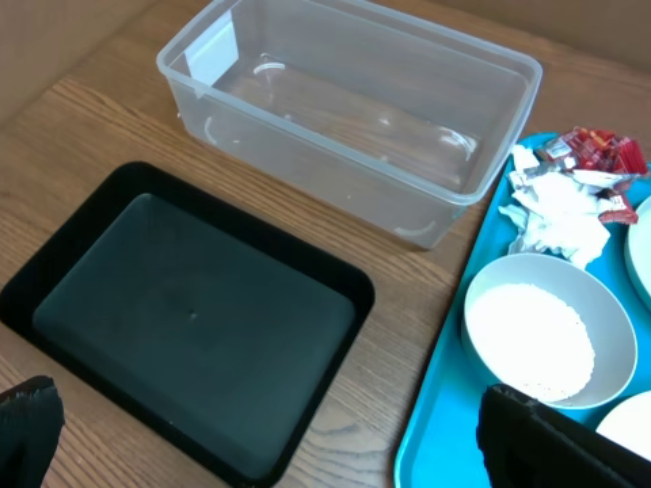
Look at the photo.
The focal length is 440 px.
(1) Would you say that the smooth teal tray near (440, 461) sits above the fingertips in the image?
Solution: No.
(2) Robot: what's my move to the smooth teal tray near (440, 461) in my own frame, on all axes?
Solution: Right: 126 mm / down: 216 mm / forward: 151 mm.
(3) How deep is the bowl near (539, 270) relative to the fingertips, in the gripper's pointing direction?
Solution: 244 mm.
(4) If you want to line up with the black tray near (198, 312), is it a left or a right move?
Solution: Left.
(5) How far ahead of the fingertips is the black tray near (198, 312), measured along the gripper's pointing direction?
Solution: 253 mm.
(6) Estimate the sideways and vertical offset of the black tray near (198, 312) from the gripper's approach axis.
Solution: Left: 65 mm / down: 153 mm.
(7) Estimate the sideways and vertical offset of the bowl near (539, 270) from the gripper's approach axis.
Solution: Right: 220 mm / down: 105 mm.
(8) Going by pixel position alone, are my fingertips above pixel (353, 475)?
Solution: Yes.
